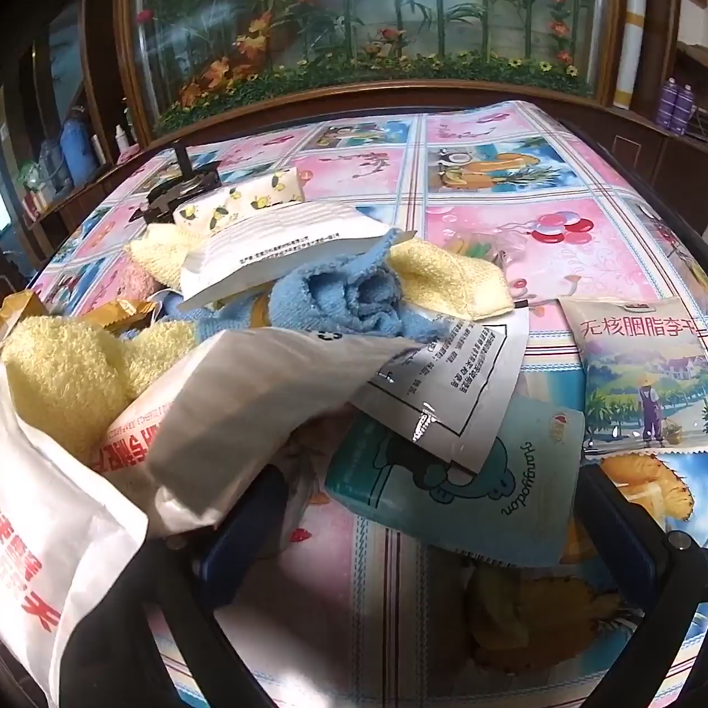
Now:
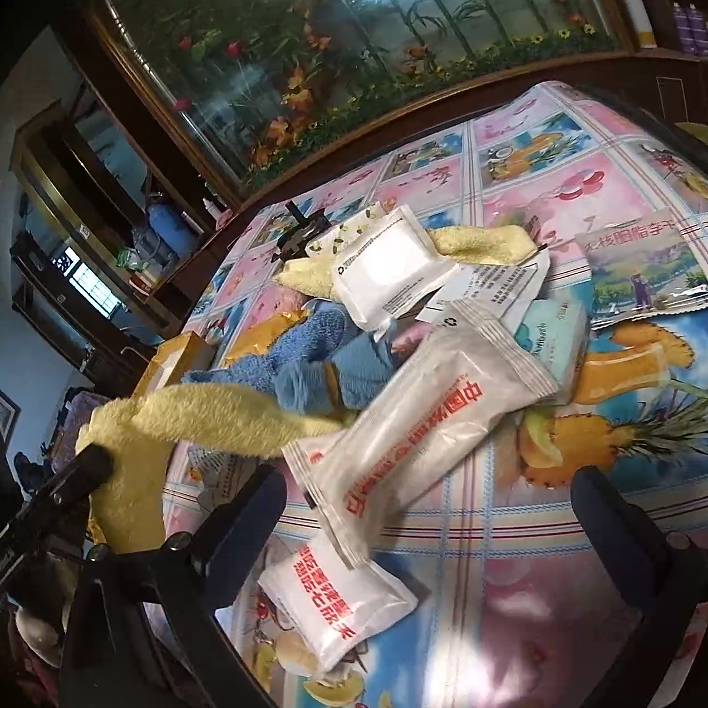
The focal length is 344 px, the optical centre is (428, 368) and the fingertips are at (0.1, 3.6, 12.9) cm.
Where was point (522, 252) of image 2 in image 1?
[491, 305]
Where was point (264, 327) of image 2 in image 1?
[95, 314]
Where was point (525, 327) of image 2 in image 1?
[501, 444]
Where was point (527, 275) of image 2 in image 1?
[496, 343]
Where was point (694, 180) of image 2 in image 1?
[698, 270]
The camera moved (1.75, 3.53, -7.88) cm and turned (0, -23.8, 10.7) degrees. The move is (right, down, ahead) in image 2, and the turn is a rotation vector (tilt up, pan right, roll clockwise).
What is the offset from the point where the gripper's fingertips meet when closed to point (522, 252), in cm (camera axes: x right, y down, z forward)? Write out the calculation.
Match in image 1: (491, 305)
Lens distortion: small
With the camera's turn undone = (491, 305) rotated by (0, 23.8, -10.7) degrees = (644, 266)
Shift in x = 644 - 522 = 122 px
Pixels from centre = 644 - 428 = 216 px
Depth = (focal length · move right - pixels from centre · move ahead) / shift = (344 · 1.75 - 216 · (-7.88)) / 122 = (602 - (-1702.08)) / 122 = 2304.08 / 122 = 18.9 cm
Right of the camera ≈ 5.6 cm
Down from the camera ≈ -6.8 cm
Offset = (right, down, depth) - fingertips = (5.6, -6.8, 18.9) - (0.1, 3.6, 12.9) = (5.5, -10.4, 6.0) cm
Between the fingers? no
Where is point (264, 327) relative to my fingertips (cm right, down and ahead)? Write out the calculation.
Match in image 1: (95, 314)
Lens distortion: too large to triangulate
Depth ≈ 26.7 cm
Right of the camera ≈ -13.9 cm
Down from the camera ≈ -3.5 cm
Offset = (right, down, depth) - fingertips = (-13.9, -3.5, 26.7) - (0.1, 3.6, 12.9) = (-14.0, -7.1, 13.8) cm
Between the fingers? no
